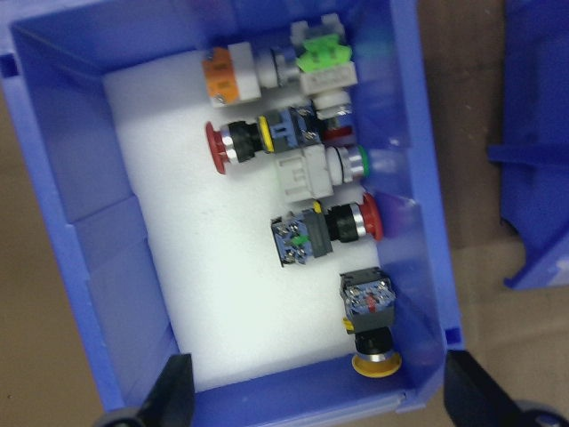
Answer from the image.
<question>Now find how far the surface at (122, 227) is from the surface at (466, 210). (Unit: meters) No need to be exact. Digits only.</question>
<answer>0.28</answer>
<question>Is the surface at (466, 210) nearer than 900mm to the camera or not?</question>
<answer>Yep</answer>
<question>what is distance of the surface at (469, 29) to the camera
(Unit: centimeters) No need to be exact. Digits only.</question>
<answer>34</answer>
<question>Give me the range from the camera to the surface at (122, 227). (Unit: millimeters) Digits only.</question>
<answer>282</answer>
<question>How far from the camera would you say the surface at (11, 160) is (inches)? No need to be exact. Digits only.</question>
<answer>13</answer>
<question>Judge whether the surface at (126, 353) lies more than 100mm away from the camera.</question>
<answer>Yep</answer>
